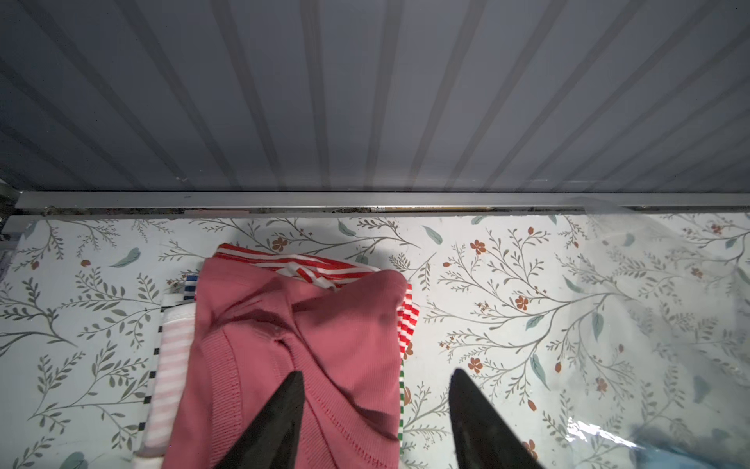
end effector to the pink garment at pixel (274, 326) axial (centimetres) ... 8.6
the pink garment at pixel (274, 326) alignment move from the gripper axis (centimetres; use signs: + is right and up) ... (-7.6, -6.1)
